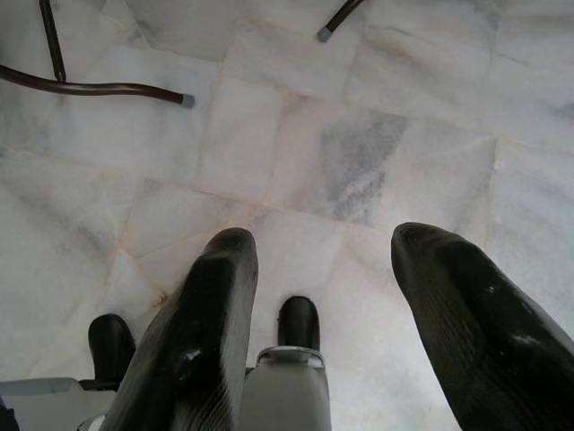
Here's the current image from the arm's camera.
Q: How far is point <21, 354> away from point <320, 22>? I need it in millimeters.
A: Approximately 896 mm
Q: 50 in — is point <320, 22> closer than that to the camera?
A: Yes
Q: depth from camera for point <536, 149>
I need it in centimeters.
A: Approximately 72.9 cm
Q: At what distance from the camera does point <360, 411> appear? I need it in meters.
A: Approximately 0.619 m
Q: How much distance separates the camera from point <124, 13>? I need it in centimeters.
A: Approximately 85.9 cm
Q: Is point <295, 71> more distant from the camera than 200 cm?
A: No
